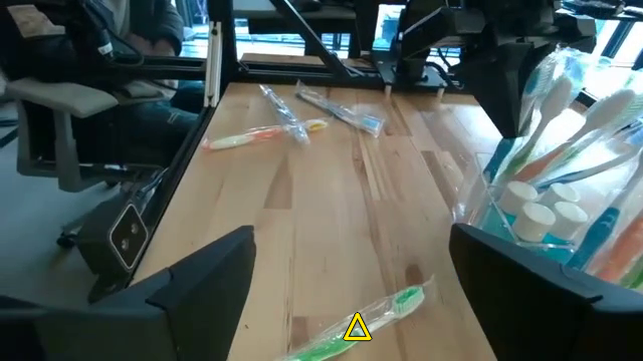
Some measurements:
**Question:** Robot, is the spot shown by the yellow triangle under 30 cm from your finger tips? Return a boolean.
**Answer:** true

